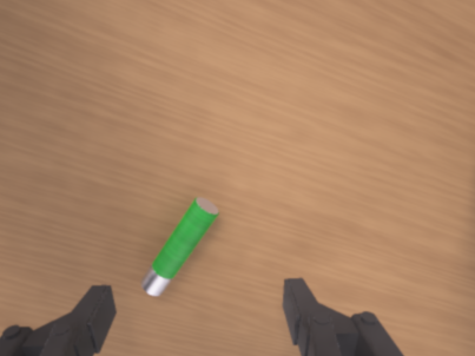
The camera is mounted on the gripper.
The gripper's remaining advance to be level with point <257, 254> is 0.4in.
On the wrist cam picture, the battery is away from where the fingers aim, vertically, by 0.9in up.
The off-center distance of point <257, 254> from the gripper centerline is 1.0in right.
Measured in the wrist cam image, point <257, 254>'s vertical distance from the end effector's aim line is 0.5in up.
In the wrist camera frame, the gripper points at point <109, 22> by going up.
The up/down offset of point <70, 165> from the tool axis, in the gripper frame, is 2.0in up.
